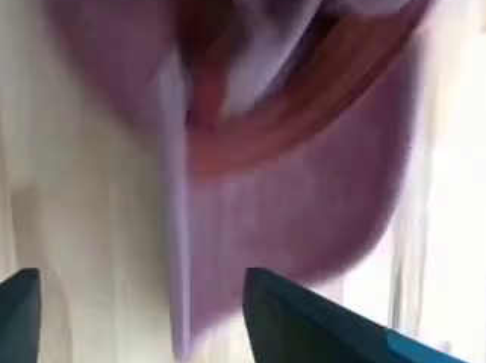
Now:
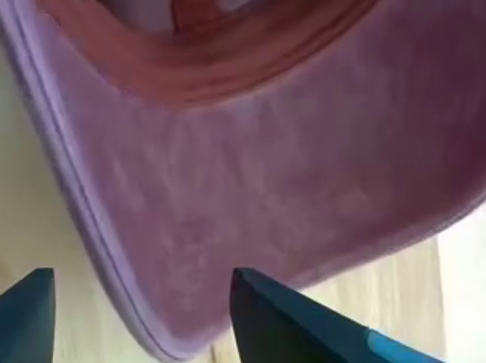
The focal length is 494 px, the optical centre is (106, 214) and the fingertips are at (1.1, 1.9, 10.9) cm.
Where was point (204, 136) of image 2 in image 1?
[211, 200]
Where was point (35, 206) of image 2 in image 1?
[84, 230]
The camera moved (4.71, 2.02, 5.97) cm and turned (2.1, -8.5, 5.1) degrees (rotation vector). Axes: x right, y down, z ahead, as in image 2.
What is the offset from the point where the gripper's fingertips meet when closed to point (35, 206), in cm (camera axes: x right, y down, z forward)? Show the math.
Match in image 1: (84, 230)
Lens distortion: small
With the camera's turn undone = (84, 230) rotated by (-2.1, 8.5, -5.1) degrees = (160, 247)
Shift in x = 160 - 35 = 125 px
Pixels from centre = 160 - 106 = 54 px
Depth = (focal length * move right - pixels from centre * move ahead) / shift = (494 * 4.71 - 54 * 5.97) / 125 = (2326.74 - 322.38) / 125 = 2004.36 / 125 = 16.0 cm
Right of the camera = (x - centre x) * depth / focal length = (35 - 106) * 16.0 / 494 = -2.3 cm
Down from the camera = (y - centre y) * depth / focal length = (206 - 214) * 16.0 / 494 = -0.3 cm
Offset = (right, down, depth) - fingertips = (-2.3, -0.3, 16.0) - (1.1, 1.9, 10.9) = (-3.4, -2.2, 5.1) cm
Between the fingers? no
